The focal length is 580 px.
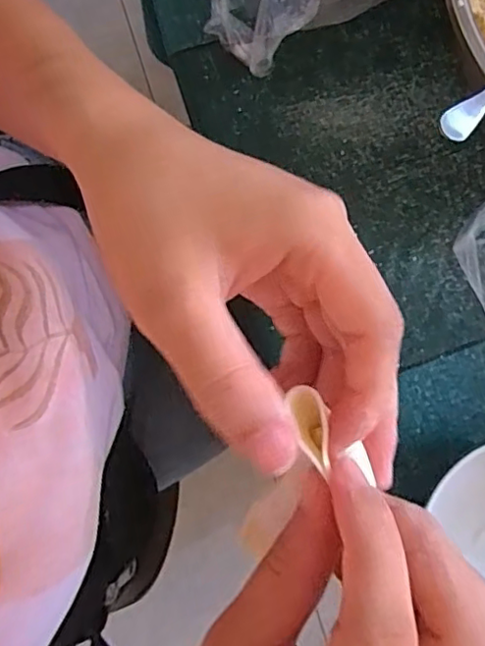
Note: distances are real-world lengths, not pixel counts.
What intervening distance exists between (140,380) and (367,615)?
0.456 metres

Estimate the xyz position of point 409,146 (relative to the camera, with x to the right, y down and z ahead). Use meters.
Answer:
(0.118, -0.124, 0.378)

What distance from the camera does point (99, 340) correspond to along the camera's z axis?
0.474m

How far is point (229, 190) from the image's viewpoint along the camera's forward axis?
0.168m

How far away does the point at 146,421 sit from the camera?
0.597 m

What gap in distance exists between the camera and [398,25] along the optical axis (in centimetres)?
37.0

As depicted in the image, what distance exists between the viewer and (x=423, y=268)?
0.381 meters

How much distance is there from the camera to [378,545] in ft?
0.539

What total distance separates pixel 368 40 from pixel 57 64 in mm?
263

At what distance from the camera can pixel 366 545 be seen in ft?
0.539

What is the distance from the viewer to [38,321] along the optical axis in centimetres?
27.4

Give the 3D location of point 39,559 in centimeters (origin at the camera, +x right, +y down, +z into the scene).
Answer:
(-7.7, 8.4, 28.0)

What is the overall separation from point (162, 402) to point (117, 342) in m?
0.127

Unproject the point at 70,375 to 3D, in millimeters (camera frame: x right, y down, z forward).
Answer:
(-75, 16, 293)

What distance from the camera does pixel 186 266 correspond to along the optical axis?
16.3 centimetres

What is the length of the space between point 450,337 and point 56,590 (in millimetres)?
248
